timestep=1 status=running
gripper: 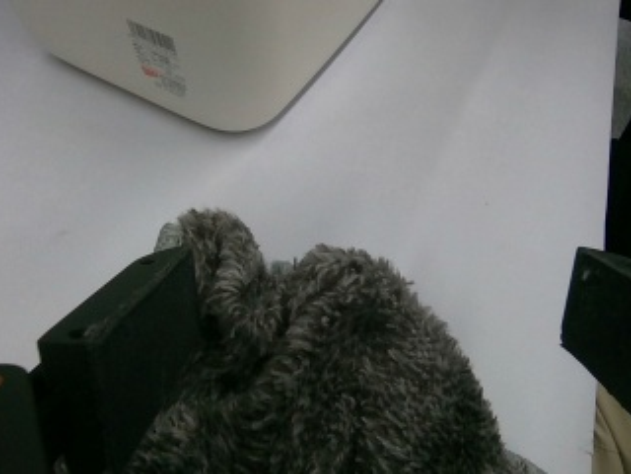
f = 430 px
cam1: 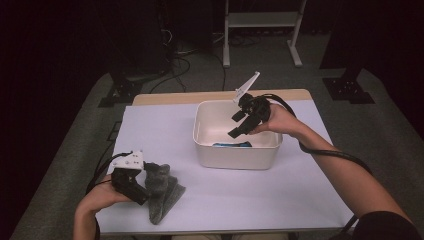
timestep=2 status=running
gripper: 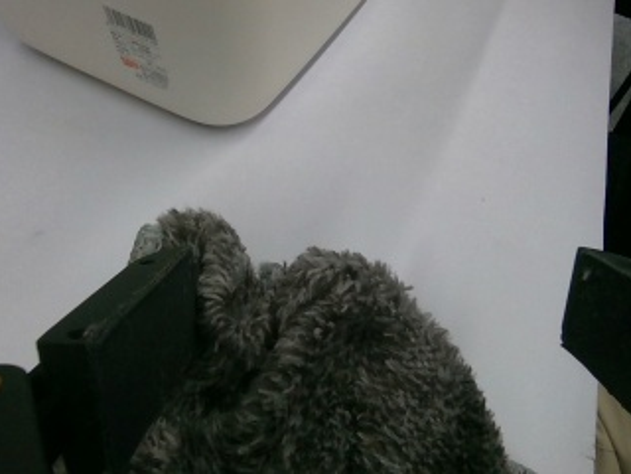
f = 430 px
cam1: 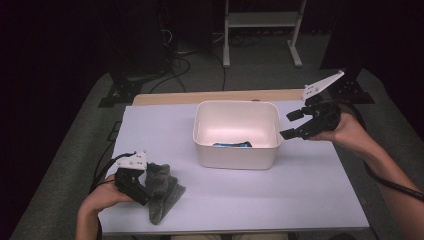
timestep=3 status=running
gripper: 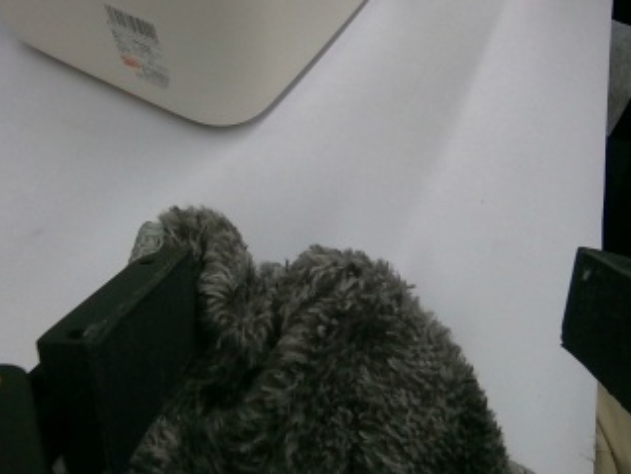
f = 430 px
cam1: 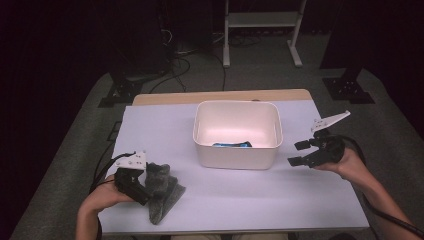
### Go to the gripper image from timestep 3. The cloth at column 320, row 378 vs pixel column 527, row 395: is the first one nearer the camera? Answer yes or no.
yes

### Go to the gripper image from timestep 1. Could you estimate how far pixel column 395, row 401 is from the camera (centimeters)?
Pixel column 395, row 401 sits about 12.5 cm away.

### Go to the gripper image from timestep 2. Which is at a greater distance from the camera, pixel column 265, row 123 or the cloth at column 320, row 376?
Pixel column 265, row 123 lies farther out.

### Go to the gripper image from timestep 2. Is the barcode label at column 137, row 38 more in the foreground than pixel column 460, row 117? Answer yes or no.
yes

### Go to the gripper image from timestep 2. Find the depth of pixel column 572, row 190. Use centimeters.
That's 23.3 cm.

